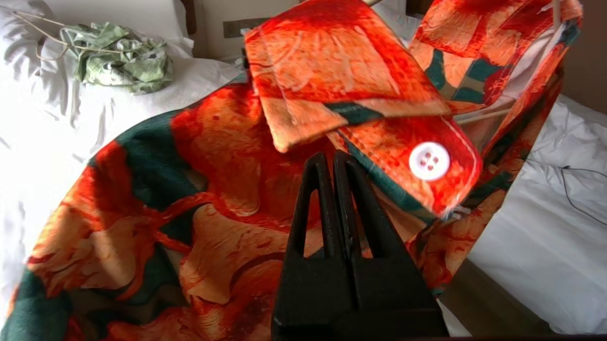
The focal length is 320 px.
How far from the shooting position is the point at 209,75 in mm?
1077

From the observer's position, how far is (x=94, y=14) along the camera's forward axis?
121.1 cm

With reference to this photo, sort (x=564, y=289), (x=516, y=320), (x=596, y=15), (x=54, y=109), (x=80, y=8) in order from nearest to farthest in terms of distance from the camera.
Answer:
(x=54, y=109), (x=564, y=289), (x=80, y=8), (x=516, y=320), (x=596, y=15)

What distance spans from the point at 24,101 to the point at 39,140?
0.344 ft

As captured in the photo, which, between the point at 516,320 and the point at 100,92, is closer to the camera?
the point at 100,92

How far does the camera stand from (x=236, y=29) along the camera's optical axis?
181.9cm

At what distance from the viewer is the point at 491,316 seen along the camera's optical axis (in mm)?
1394

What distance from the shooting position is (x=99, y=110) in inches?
33.60

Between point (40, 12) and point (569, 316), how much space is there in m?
1.86

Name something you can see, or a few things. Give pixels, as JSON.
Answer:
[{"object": "white button", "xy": [430, 161]}]

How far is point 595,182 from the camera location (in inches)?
43.89

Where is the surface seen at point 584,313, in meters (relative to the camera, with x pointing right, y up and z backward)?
(0.855, -0.436, -0.955)

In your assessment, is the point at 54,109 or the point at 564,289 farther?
the point at 564,289

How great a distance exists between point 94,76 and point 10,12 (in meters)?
0.30

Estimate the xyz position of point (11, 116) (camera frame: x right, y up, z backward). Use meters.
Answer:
(-0.753, 0.138, -0.812)

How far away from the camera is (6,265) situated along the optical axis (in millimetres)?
742

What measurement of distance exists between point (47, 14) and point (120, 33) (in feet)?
0.80

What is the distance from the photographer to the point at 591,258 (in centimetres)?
95.9
